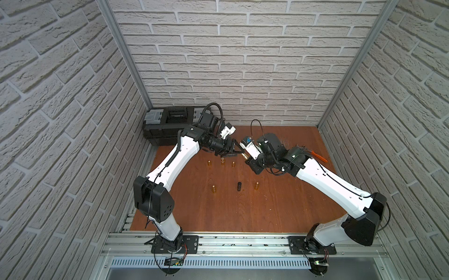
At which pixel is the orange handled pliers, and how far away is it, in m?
(318, 156), 1.055 m
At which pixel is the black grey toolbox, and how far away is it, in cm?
(168, 121), 102.8 cm
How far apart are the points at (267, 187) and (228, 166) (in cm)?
25.4
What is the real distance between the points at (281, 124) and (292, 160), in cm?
81.8
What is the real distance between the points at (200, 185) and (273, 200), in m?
0.402
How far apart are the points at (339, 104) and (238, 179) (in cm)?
78.1
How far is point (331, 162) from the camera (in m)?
1.042
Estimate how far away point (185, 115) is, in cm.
102.6
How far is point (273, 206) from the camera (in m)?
0.869
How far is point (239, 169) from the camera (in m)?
1.003
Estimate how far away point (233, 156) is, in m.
0.753
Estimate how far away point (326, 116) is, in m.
1.162
